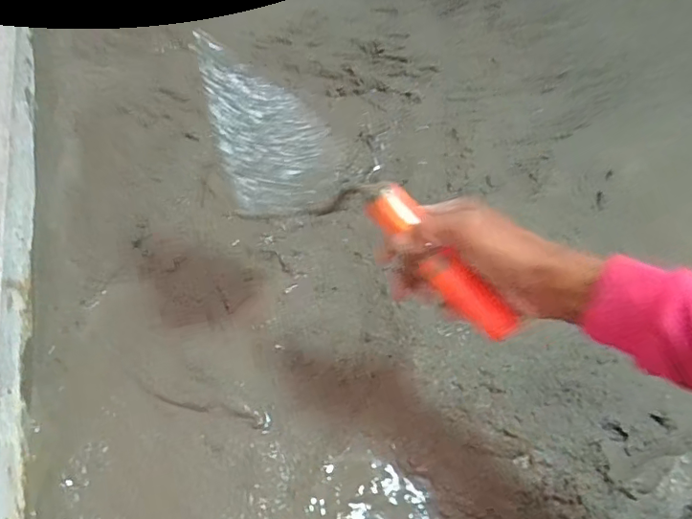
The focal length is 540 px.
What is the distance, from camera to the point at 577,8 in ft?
3.945

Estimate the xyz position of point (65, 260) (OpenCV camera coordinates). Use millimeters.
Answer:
(-306, 2, 585)

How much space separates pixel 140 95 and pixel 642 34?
100.6 cm

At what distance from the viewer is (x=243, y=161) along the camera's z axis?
0.411 m

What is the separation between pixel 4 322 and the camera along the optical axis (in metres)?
0.475

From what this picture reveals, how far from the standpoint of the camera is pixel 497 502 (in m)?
0.466

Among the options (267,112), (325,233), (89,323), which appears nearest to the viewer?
(267,112)

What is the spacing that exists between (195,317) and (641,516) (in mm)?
460

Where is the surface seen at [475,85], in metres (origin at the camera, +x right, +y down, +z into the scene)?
(0.223, -0.300, 0.927)

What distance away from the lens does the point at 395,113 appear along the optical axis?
78.0cm

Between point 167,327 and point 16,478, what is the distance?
0.176 meters

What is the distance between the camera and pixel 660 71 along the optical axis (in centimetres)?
100.9

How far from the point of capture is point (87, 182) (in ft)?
2.142

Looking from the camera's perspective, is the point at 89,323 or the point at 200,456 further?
the point at 89,323

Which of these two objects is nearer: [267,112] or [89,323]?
[267,112]

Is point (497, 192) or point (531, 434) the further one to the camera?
point (497, 192)

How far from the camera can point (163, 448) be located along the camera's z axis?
1.554 feet

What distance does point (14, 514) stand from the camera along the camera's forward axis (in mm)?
406

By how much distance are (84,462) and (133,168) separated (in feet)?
1.171

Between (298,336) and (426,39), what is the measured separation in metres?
0.715

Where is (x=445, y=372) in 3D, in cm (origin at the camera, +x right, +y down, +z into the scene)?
(9.6, 10.9, 51.7)

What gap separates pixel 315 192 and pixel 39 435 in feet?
1.048

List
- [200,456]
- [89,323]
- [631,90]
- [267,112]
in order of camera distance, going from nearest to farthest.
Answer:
[267,112], [200,456], [89,323], [631,90]
